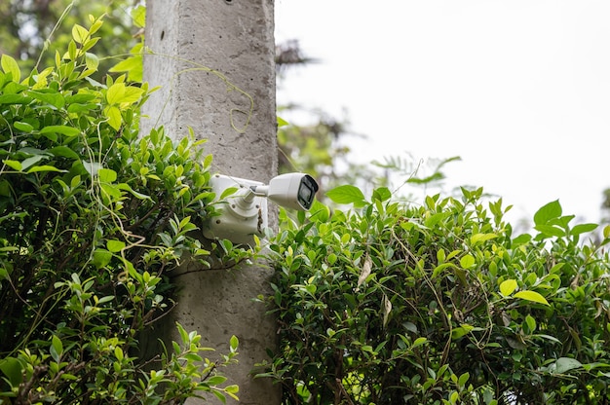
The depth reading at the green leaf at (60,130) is 1.5 m.
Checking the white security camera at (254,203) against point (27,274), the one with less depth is point (27,274).
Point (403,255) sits 1.8 m from the camera.
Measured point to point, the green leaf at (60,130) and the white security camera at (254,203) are 0.4 m apart.
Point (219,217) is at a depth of 1.7 m.
